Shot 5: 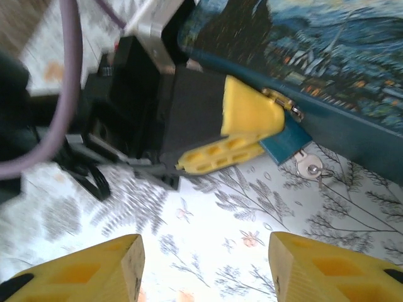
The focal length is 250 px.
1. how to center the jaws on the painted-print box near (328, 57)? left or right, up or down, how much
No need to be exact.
58 mm to the right, 63 mm up.
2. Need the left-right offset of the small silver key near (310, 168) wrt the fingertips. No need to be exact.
75 mm to the right.
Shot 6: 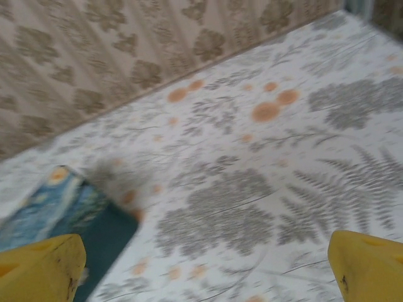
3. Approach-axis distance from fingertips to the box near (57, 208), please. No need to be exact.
164 mm.
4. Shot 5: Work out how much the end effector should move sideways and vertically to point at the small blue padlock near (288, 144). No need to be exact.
47 mm to the right, 17 mm up.
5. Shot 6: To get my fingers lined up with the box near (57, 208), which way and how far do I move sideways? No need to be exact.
172 mm to the left.
